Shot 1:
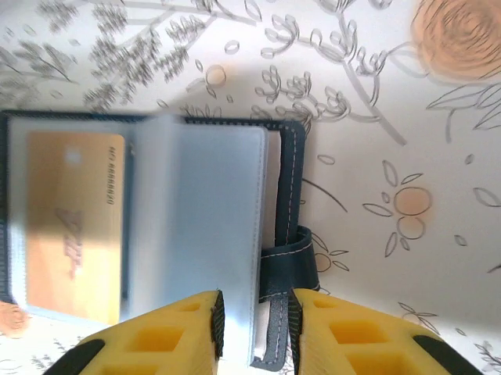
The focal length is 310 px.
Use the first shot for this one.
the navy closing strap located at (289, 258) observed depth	116 mm
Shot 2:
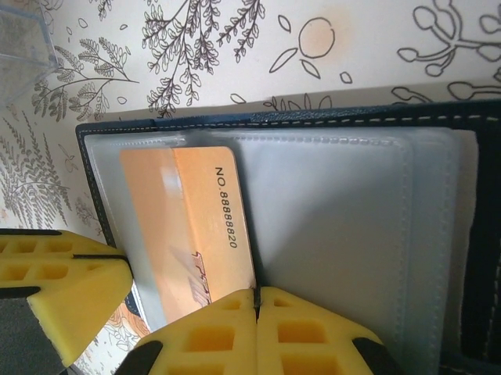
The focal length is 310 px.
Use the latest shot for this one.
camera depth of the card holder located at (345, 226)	71 mm
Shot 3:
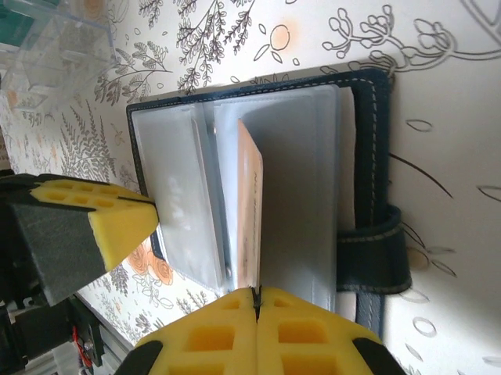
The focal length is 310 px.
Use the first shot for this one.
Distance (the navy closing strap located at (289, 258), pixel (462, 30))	102 mm
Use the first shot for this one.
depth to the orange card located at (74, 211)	138 mm
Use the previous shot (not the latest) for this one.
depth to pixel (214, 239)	95 mm
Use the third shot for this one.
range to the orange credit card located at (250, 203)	99 mm
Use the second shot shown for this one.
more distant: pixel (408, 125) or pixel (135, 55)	Pixel (135, 55)
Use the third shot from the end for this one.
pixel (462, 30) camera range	107 mm
